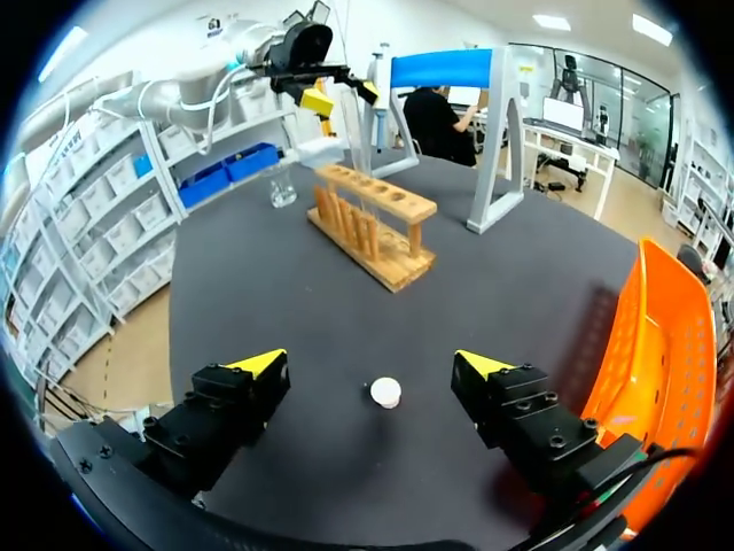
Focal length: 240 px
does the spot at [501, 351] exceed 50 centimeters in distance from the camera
No.
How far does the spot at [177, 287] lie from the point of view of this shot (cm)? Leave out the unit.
33.5
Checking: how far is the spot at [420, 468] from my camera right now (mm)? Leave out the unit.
132
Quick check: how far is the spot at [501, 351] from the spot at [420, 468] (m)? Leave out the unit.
0.126
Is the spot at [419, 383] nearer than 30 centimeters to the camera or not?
Yes.
